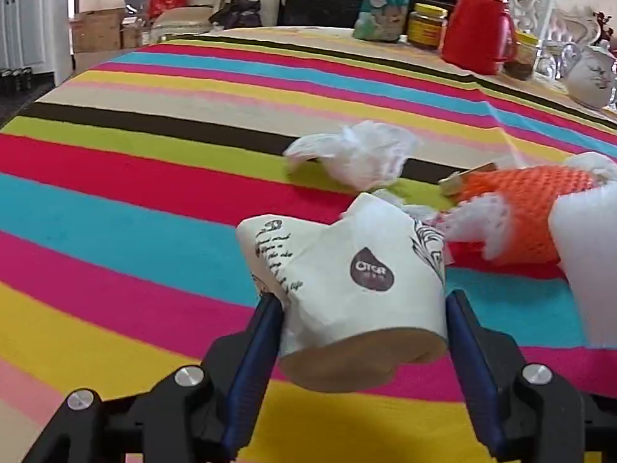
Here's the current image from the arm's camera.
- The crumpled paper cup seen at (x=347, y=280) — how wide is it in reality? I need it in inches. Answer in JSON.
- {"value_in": 2.0}
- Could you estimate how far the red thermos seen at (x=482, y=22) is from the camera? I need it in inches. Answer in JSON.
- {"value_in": 28.6}
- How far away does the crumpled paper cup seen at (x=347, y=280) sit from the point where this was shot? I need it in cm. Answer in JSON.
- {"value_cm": 10.1}
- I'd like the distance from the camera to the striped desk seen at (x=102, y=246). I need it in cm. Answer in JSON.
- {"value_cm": 21.4}
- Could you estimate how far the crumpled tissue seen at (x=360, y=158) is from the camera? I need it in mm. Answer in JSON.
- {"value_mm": 296}
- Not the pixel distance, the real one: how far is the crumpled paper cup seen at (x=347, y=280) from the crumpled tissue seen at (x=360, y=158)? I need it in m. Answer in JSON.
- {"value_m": 0.202}
